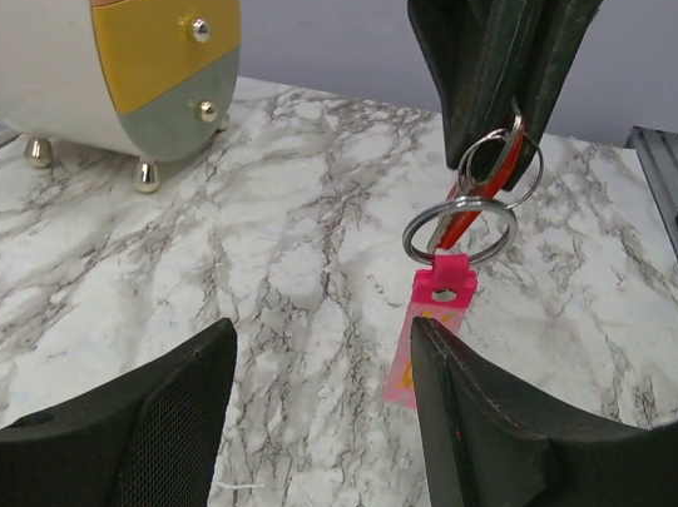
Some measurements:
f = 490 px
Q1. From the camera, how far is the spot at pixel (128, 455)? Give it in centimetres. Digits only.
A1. 7.3

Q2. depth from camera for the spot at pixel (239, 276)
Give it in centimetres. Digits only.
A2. 40.2

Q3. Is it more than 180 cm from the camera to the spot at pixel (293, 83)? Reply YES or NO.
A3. NO

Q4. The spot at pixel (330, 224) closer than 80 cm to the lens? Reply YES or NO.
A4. YES

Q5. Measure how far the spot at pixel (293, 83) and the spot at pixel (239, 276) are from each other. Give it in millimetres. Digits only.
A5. 462

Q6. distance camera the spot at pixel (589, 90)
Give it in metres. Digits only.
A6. 0.664

